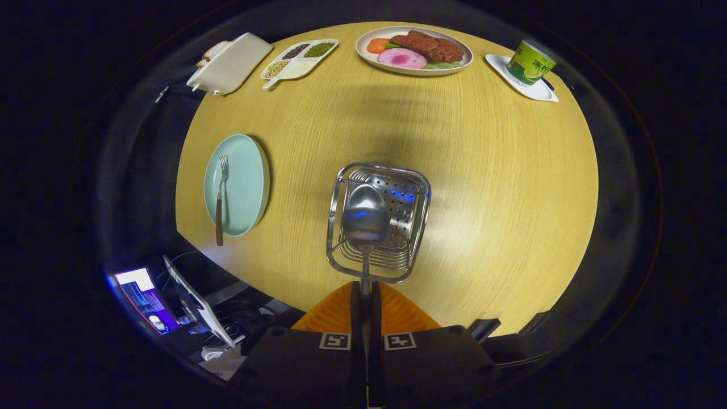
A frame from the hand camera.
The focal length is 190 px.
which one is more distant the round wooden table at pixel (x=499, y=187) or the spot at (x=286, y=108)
The spot at (x=286, y=108).
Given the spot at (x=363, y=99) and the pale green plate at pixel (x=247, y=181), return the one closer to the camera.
The spot at (x=363, y=99).
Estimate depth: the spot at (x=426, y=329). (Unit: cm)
7.2 centimetres.
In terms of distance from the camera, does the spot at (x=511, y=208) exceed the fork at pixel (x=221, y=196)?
No.
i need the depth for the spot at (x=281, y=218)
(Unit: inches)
10.7 inches.
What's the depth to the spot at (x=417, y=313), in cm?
8.9 centimetres.
